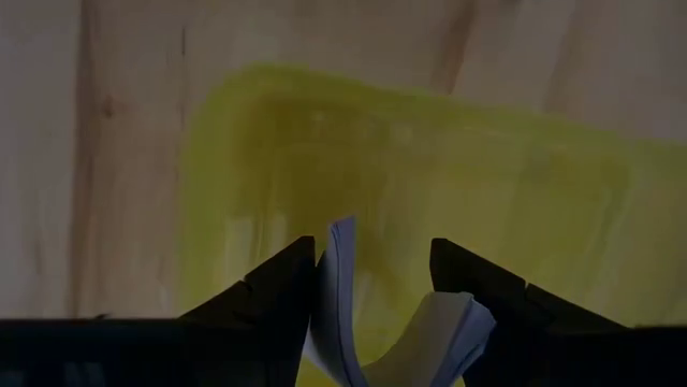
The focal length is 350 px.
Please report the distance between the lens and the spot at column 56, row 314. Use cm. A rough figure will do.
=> approximately 14 cm
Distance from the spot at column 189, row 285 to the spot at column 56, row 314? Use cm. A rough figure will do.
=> approximately 5 cm
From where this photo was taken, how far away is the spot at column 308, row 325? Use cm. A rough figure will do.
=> approximately 10 cm
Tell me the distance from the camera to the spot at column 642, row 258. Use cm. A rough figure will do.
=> approximately 21 cm
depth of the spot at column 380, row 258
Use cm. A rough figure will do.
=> approximately 16 cm
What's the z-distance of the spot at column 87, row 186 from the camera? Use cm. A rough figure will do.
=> approximately 13 cm
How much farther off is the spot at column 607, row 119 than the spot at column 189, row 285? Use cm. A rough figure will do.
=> approximately 3 cm
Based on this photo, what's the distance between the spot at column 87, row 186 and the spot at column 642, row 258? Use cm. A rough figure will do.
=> approximately 29 cm
